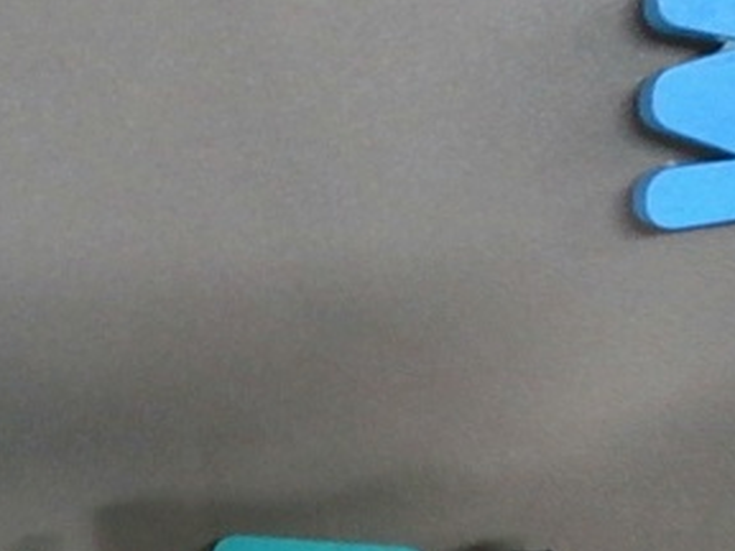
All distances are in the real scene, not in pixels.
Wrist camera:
The segment joining the point at 705,261 and the point at 363,442 has a length of 61 mm.
From the look of it, the point at 705,261 is 156 mm from the camera.
The point at 496,29 and the point at 557,3 sit about 10 mm from each other.
The estimated depth of the point at 557,3 from the camera is 150 mm.
The 3D distance between the point at 376,1 and the point at 715,429 comes to 87 mm.
Seen from the camera, the point at 496,29 lies at a depth of 151 mm.
